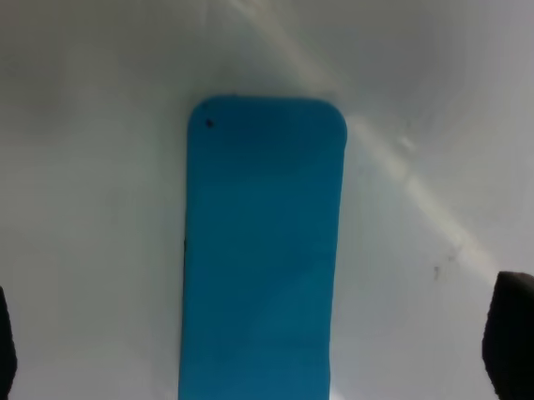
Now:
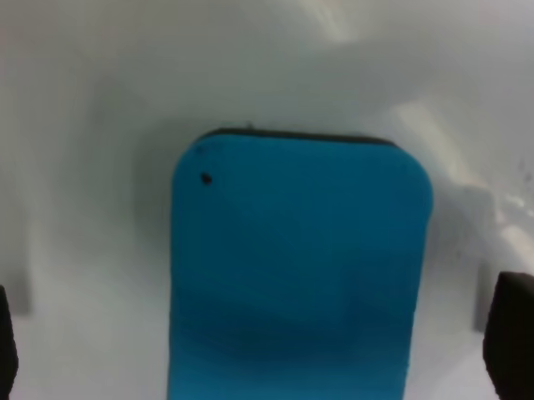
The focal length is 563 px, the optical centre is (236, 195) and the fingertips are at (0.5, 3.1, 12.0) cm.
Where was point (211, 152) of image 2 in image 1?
[212, 106]
